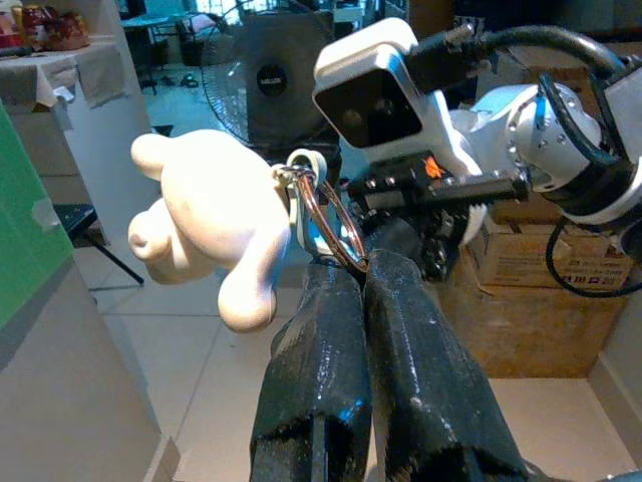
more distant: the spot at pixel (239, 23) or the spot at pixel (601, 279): The spot at pixel (239, 23)
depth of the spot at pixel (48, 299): 60.1 cm
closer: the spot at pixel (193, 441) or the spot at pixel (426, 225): The spot at pixel (426, 225)
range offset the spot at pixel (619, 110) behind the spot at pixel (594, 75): 2.2 cm
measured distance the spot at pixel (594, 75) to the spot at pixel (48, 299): 70.2 cm
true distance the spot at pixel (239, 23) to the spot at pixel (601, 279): 109.4 cm
